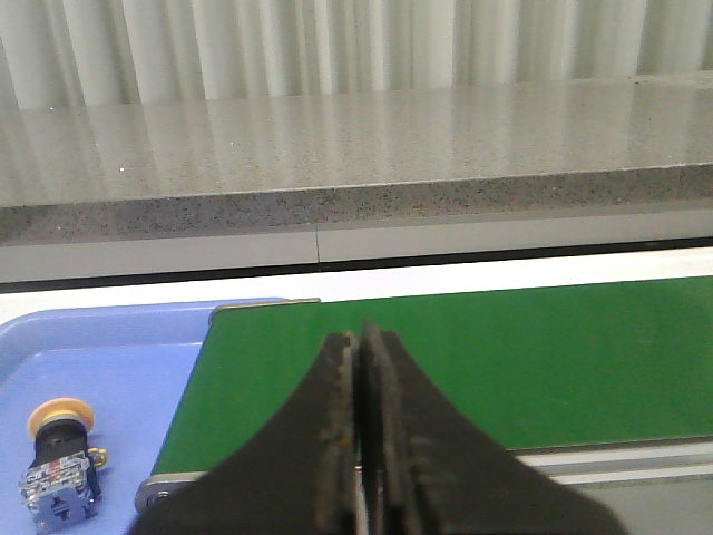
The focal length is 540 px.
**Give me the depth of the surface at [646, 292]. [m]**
The surface at [646, 292] sits about 0.376 m away.

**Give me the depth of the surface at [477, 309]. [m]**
The surface at [477, 309] sits about 0.371 m away.

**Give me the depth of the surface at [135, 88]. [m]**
The surface at [135, 88] sits about 1.073 m away.

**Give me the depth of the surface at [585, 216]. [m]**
The surface at [585, 216] sits about 0.586 m away.

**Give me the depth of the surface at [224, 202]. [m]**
The surface at [224, 202] sits about 0.555 m away.

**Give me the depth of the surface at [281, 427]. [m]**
The surface at [281, 427] sits about 0.079 m away.

